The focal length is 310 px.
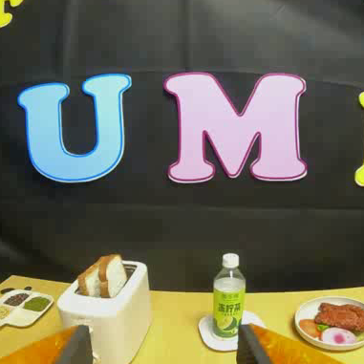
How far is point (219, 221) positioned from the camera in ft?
2.632

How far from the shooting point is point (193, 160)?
0.780 meters

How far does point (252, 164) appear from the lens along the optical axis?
767 mm

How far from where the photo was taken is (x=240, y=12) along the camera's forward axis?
70.5 cm

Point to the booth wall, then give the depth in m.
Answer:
(171,234), 0.824 m

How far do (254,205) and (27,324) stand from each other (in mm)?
673

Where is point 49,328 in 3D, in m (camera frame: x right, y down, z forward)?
(-0.319, 0.400, 0.631)

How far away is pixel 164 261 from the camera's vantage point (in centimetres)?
84.0

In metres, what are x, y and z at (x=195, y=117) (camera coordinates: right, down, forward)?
(0.034, -0.182, 0.761)

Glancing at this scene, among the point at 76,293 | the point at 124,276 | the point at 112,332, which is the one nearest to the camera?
the point at 112,332

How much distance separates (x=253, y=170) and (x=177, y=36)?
1.451 feet

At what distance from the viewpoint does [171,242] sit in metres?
0.827

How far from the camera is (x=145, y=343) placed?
0.580 m

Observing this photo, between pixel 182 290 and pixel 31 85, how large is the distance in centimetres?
81.1

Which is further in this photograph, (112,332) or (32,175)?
(32,175)

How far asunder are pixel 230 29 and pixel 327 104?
1.073 ft

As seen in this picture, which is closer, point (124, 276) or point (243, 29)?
point (124, 276)

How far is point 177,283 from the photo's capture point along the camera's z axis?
0.848 m
